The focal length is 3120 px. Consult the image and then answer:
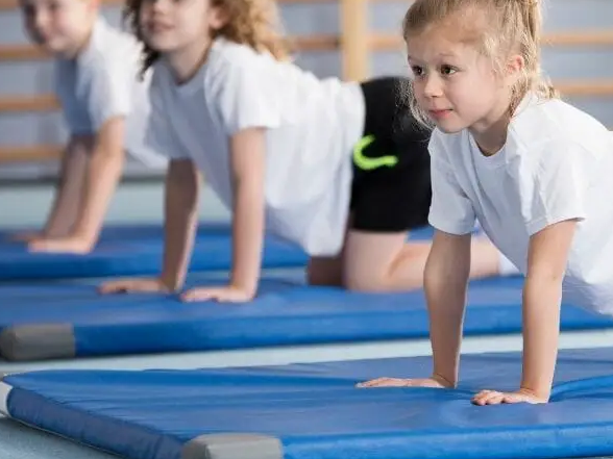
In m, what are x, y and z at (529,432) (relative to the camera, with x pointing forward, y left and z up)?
(4.41, -0.32, -0.29)

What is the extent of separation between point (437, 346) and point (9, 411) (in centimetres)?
72

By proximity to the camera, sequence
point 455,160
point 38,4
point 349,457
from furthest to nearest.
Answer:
point 38,4 → point 455,160 → point 349,457

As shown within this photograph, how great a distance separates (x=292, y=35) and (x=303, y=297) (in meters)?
7.71

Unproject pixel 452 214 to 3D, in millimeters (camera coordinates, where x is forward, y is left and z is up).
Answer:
(5074, -239, 24)

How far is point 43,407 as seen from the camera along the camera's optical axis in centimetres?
499

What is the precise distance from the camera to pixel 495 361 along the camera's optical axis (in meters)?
5.65

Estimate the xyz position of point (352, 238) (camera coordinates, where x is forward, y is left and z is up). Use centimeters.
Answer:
(764, -11, -2)

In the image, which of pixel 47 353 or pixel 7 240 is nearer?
pixel 47 353

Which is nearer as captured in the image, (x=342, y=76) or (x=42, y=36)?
(x=42, y=36)

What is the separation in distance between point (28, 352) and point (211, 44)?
1.16 metres

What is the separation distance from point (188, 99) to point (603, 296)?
86.7 inches

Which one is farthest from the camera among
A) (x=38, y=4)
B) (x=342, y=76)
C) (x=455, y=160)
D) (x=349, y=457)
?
(x=342, y=76)

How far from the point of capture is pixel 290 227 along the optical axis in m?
7.63

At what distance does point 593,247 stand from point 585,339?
175 centimetres

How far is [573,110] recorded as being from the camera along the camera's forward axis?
5078 millimetres

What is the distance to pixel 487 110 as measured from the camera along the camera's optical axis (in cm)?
482

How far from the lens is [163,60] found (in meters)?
7.27

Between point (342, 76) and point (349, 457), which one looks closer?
point (349, 457)

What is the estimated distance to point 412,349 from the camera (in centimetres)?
652

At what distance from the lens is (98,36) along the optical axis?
906 centimetres

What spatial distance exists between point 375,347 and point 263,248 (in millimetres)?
2393

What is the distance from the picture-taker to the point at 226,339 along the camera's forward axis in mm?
6502
